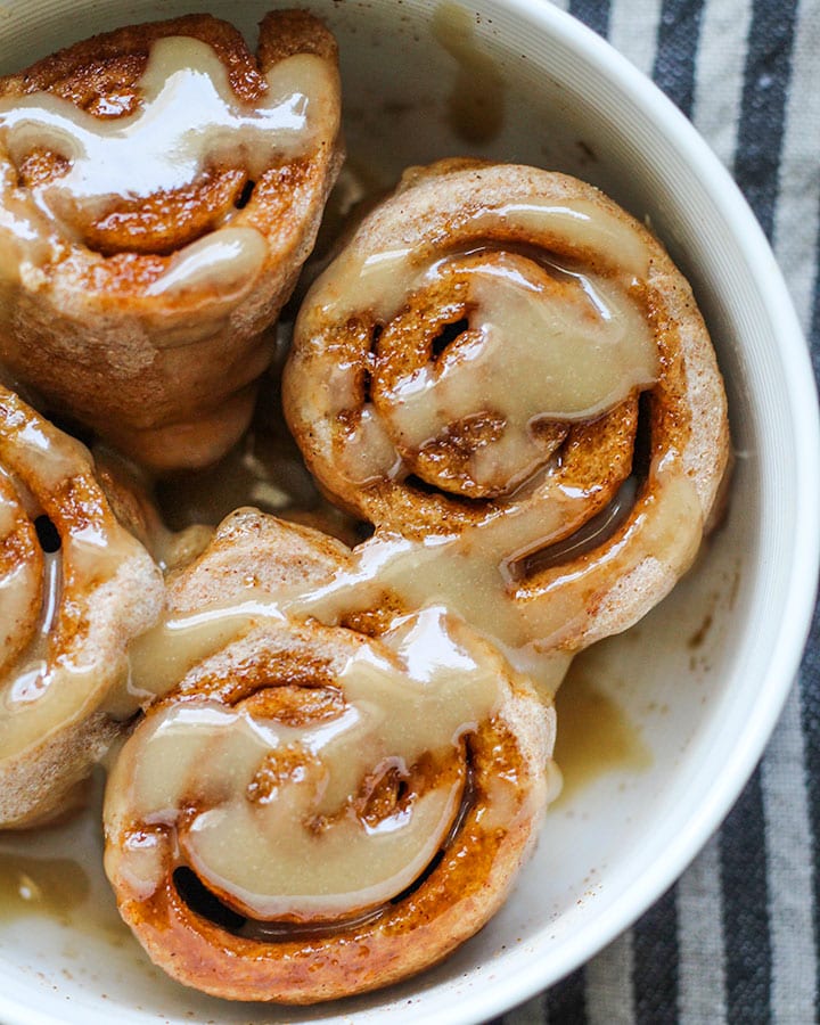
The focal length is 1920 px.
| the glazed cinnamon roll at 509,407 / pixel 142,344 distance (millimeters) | 58 |
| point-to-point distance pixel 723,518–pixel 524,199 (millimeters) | 64 |
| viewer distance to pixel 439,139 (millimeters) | 343 |
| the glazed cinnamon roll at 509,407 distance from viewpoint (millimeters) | 304 |
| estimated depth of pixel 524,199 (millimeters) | 307 |
